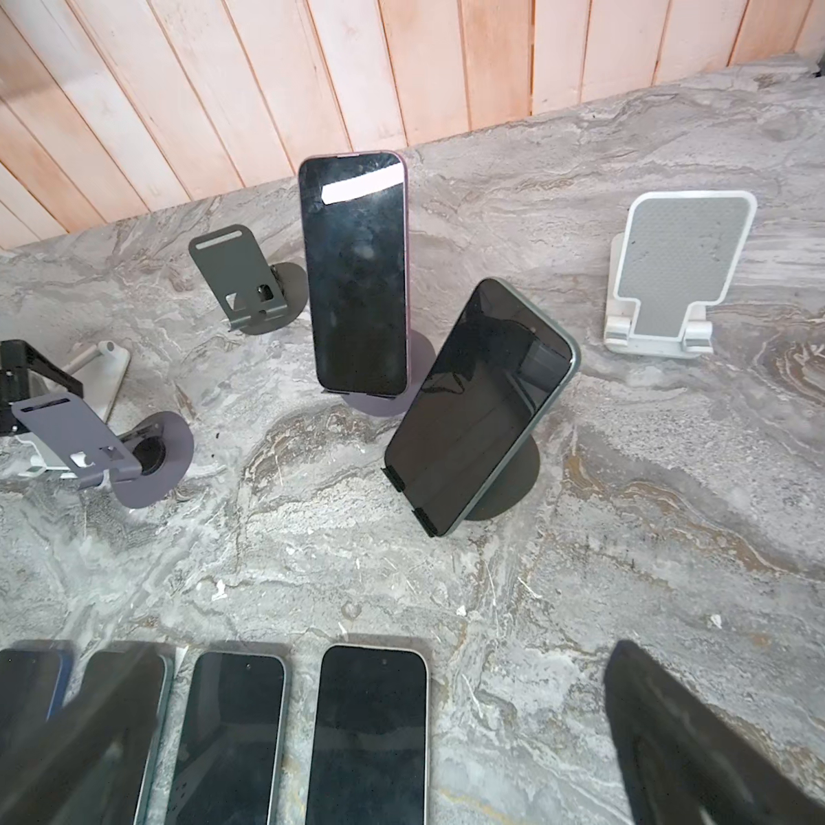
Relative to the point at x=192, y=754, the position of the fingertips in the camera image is higher.
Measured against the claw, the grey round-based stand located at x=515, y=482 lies right.
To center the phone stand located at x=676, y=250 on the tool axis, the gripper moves 19 cm to the right and 4 cm up.
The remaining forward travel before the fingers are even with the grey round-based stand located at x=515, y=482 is 20 cm.
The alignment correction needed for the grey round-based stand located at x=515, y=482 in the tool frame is 10 cm to the right and 10 cm down.
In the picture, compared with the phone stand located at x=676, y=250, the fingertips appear lower.
